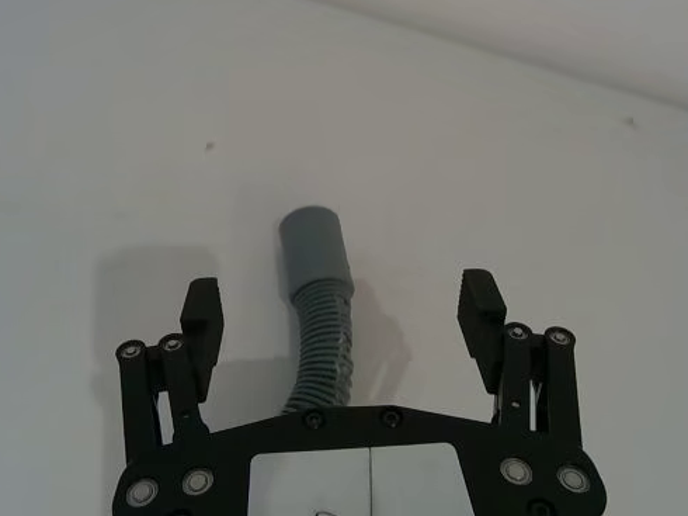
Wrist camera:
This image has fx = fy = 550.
Q: Tell me: the surface at (194, 484) or the surface at (508, 353), which is nearer the camera?
A: the surface at (194, 484)
Q: Camera distance of the surface at (319, 266)?
A: 8.3 inches
Q: From where this photo was taken, how far away is the surface at (209, 203)?
A: 9.6 inches
Q: how far is it the surface at (508, 353) to the surface at (298, 250)
A: 3.8 inches
